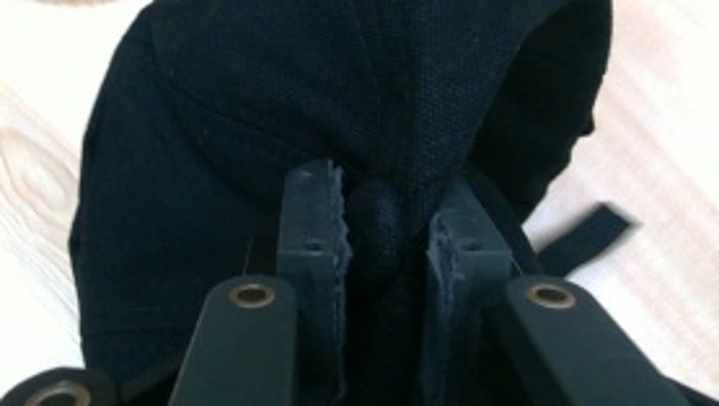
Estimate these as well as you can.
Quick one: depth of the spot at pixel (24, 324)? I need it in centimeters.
22.6
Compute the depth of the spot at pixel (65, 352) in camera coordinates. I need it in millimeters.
227
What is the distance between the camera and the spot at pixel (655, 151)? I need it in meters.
0.258
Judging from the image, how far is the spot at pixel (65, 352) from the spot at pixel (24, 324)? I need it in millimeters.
21
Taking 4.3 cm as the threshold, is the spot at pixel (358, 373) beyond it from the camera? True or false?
True
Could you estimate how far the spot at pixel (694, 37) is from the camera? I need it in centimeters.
26.7
